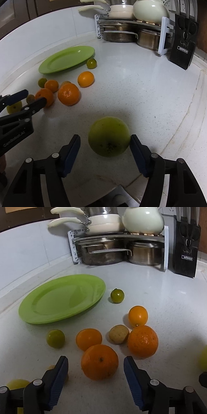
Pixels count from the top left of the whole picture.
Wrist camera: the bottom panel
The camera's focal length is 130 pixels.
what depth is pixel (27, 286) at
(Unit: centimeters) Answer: Pixel (27, 286) sits about 37.7 cm away.
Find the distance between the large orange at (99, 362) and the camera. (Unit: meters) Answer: It's about 0.119 m away.
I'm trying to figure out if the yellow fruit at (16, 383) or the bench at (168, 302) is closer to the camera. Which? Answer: The yellow fruit is nearer the lens.
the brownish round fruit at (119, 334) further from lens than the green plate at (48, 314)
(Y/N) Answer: N
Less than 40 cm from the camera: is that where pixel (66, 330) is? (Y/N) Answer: Y
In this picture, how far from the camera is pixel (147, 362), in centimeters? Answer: It's roughly 14.6 cm from the lens.
